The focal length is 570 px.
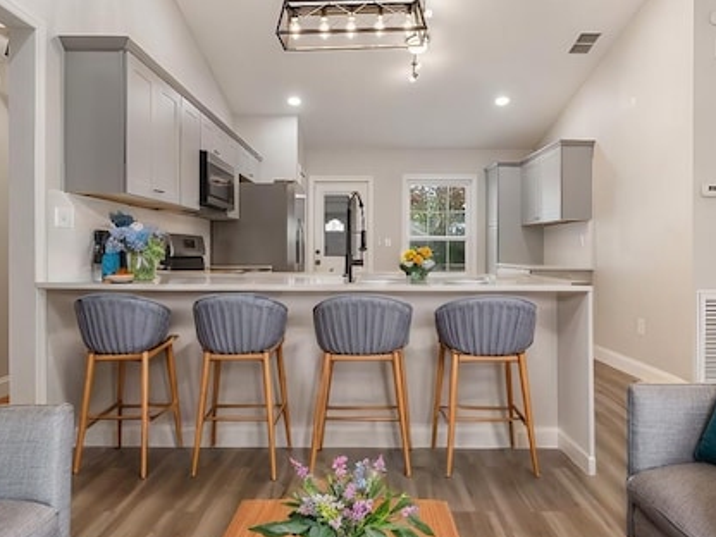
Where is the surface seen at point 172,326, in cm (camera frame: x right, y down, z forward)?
(-103, 32, 318)

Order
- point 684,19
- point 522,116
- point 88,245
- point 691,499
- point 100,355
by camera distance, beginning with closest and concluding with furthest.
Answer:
point 691,499, point 100,355, point 88,245, point 684,19, point 522,116

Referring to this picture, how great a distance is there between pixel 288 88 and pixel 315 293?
3783 millimetres

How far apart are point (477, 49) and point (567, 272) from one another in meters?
2.60

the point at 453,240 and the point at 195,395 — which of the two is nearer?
the point at 195,395

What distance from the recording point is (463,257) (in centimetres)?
817

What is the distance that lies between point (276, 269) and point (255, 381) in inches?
108

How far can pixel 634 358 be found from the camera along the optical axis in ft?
16.2

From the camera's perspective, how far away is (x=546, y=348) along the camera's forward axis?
3.16 m

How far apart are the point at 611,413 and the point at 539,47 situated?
11.6ft

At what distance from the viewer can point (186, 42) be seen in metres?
5.12

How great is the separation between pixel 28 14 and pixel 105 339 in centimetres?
165

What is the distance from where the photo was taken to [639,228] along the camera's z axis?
190 inches

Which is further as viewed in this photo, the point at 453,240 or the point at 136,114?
the point at 453,240

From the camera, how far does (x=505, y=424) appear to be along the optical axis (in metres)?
3.20

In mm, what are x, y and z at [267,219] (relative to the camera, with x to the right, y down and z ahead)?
(-935, -512, 5892)

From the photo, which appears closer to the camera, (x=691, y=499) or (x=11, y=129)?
(x=691, y=499)

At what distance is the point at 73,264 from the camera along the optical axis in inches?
126

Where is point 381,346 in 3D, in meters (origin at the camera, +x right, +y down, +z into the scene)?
(0.11, 0.37, 2.73)

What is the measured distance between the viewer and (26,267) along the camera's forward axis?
290cm

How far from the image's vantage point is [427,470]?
9.32 ft

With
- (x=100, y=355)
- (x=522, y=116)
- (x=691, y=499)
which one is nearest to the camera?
(x=691, y=499)

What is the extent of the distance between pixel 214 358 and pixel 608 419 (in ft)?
8.34
